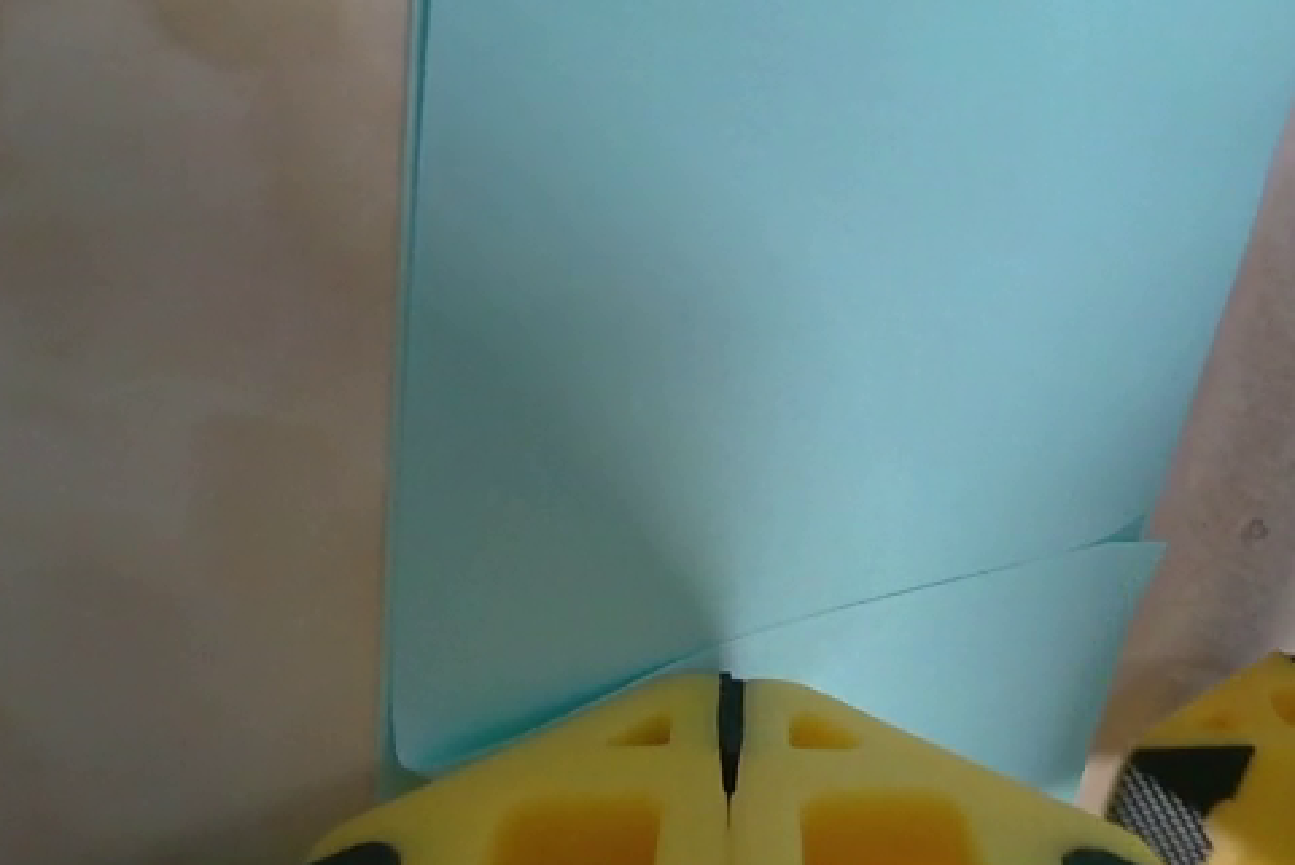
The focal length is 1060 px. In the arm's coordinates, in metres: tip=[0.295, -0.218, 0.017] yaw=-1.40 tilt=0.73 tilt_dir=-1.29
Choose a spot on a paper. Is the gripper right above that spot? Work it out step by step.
Paper: at (862, 41)
Where the gripper would land: (702, 712)
Offset right in the picture ≈ 0.015 m
Offset up in the picture ≈ 0.058 m
Picture right, in the arm's axes = (cos(yaw), sin(yaw)) = (cos(-1.40), sin(-1.40)) = (0.170, -0.985)
Picture up, in the arm's axes = (-sin(yaw), cos(yaw)) = (0.985, 0.170)
Move = offset right · picture right + offset up · picture up = 0.015 · (0.170, -0.985) + 0.058 · (0.985, 0.170) = (0.060, -0.005) m
New position = tip + move = (0.295, -0.218) + (0.060, -0.005) = (0.355, -0.223) m
Distance to move = √(0.060² + (-0.005)²) = 0.060 m
Lined up (within 0.02 m)? 0.060 ≥ 0.02, so no
